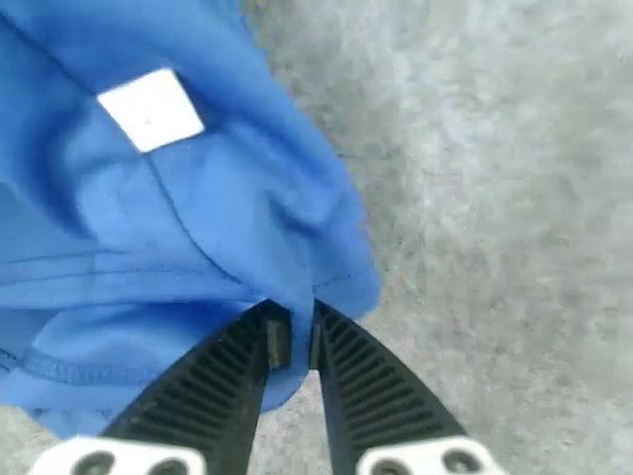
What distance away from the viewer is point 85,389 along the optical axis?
142 mm

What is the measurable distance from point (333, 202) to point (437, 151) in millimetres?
52

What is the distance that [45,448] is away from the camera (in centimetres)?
19.9

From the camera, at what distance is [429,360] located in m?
0.194

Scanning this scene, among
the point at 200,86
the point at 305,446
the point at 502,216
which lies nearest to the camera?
the point at 200,86

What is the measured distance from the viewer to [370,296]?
15.7 cm

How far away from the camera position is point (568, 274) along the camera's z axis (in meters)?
0.184

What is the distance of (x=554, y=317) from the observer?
0.623ft

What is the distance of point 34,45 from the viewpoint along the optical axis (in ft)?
0.419

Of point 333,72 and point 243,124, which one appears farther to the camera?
point 333,72

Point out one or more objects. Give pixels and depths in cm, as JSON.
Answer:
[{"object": "blue shirt", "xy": [178, 228], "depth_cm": 13.4}]

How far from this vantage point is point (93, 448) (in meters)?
0.071

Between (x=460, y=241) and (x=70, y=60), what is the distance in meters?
0.146

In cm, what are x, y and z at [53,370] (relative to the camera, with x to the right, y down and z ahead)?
(-8.6, 4.2, 14.1)

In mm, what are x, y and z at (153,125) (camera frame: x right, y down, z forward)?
(-52, -34, 134)

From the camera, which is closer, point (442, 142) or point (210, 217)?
point (210, 217)

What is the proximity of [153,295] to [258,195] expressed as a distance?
49 mm

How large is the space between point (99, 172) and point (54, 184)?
14 mm
